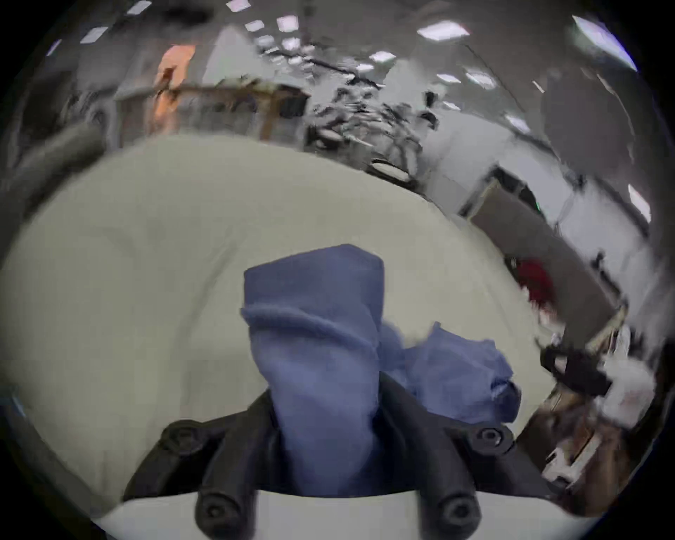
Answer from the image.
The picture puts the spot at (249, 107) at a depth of 424 cm.
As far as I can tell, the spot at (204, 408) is 13 cm from the camera.
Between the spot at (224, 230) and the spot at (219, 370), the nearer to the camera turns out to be the spot at (219, 370).
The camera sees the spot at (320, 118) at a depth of 296 cm.
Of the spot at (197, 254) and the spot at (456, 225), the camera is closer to the spot at (197, 254).
